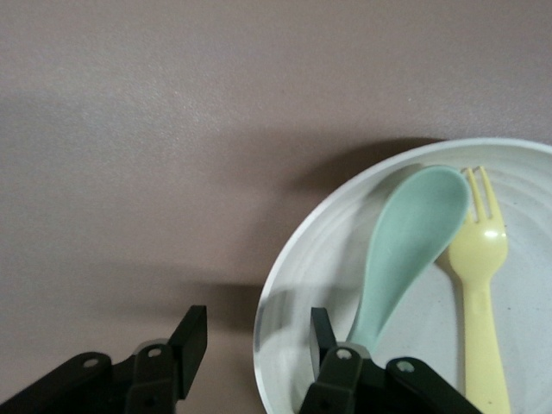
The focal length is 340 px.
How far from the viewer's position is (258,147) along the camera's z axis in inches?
6.47

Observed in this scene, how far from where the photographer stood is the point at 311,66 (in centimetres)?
15.7

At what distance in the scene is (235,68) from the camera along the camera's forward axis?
0.157 metres

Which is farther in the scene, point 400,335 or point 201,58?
point 400,335

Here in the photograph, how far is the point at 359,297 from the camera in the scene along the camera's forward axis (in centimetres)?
18.1

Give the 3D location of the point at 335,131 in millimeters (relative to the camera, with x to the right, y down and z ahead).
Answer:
(27, -39, 163)

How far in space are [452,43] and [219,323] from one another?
18.3 centimetres

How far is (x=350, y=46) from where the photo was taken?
155 millimetres

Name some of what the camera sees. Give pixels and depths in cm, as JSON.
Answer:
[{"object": "spoon", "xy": [405, 241], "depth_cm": 15.8}, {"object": "fork", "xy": [479, 285], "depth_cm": 16.8}]

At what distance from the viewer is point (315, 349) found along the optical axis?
0.454 feet

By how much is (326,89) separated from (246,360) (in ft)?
0.496

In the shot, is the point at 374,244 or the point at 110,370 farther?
the point at 374,244

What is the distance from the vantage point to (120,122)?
6.35 inches

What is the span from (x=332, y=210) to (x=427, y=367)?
75 mm

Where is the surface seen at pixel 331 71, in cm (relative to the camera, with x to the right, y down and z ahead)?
(2.5, -6.6, 15.7)

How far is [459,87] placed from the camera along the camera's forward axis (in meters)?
0.159

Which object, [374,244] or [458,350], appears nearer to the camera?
[374,244]

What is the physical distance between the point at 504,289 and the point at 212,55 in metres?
0.192
